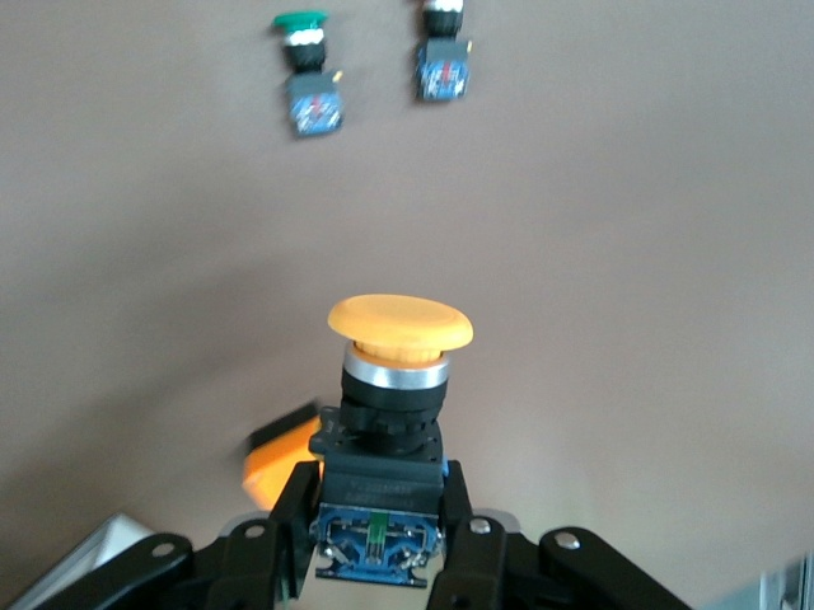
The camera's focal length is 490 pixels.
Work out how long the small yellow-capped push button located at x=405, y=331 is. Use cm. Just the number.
4.1
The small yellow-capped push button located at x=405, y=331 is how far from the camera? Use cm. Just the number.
13.3
